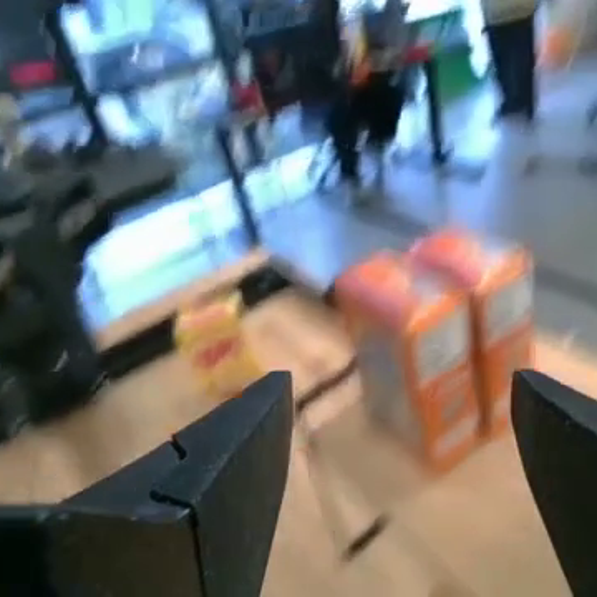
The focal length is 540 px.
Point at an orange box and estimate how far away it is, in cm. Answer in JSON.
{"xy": [405, 312], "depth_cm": 27.8}
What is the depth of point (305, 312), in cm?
80.3
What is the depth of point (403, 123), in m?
3.77
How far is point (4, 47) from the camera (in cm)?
97.5
